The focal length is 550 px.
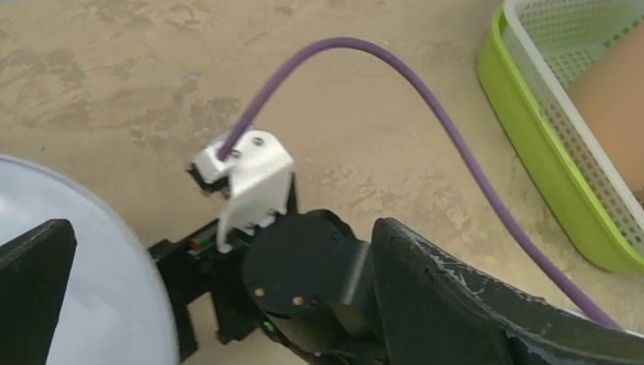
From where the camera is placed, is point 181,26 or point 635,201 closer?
point 635,201

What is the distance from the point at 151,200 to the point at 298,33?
0.918 ft

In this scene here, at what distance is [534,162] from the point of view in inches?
26.08

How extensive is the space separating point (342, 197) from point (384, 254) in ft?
1.507

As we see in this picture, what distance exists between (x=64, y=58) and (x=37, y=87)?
0.150 ft

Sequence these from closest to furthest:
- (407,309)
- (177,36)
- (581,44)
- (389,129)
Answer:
(407,309)
(177,36)
(389,129)
(581,44)

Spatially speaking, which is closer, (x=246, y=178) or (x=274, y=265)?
(x=274, y=265)

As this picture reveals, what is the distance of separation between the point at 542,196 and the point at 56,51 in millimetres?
575

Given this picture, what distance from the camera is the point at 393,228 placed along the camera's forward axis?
0.135m

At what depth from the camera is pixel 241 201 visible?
348mm

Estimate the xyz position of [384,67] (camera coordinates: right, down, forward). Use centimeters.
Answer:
(7.5, -14.3, 68.8)

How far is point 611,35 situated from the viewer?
2.561 feet

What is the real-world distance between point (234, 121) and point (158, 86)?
0.092 meters

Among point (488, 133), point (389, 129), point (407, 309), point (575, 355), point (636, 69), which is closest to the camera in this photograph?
point (575, 355)

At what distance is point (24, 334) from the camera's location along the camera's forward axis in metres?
0.109

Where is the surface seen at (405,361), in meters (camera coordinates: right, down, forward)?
(0.017, 0.038, 0.124)

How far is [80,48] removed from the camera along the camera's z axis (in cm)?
56.3

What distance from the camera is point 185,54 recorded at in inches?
23.74

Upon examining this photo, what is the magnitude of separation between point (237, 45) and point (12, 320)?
1.845 ft

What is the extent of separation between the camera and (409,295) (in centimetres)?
12.0

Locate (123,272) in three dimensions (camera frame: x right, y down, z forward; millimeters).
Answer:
(-107, 48, 288)

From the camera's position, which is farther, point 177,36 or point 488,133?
point 488,133

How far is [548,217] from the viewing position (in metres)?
0.674
